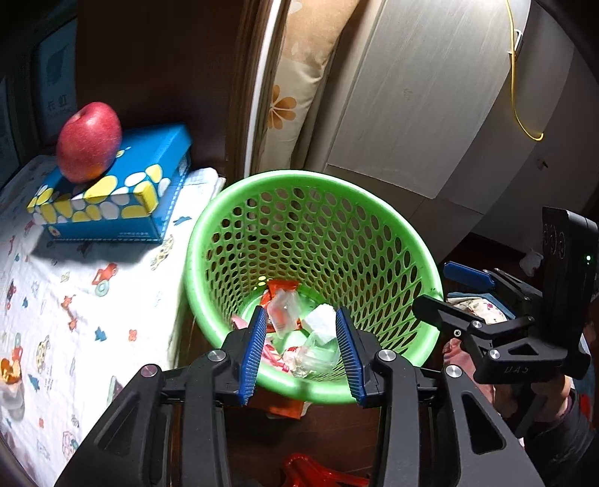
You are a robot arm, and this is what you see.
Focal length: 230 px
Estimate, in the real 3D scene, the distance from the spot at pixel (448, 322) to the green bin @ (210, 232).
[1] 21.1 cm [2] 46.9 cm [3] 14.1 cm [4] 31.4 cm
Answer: [1] 21.1 cm
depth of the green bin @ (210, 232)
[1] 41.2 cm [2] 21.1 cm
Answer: [2] 21.1 cm
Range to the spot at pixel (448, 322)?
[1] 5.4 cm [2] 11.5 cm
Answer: [2] 11.5 cm
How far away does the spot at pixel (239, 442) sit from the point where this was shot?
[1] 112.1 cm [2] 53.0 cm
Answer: [2] 53.0 cm
